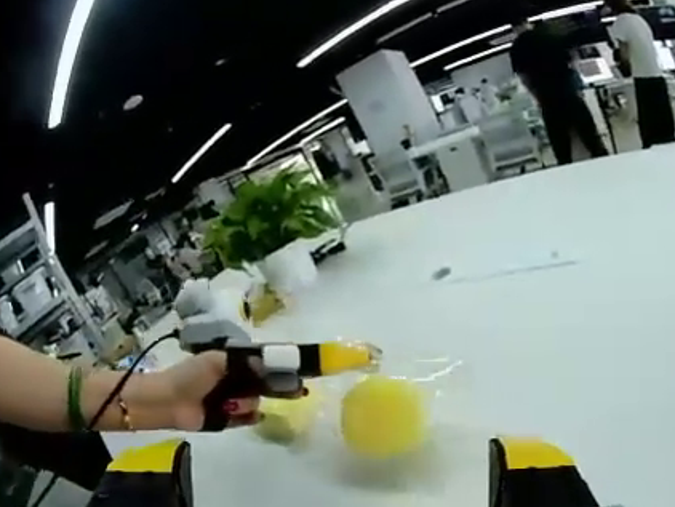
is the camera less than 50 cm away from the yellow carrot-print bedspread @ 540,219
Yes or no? I'd need a view that shows the yellow carrot-print bedspread, and this one doesn't.
the depth at the table @ 626,335? 25.2 cm
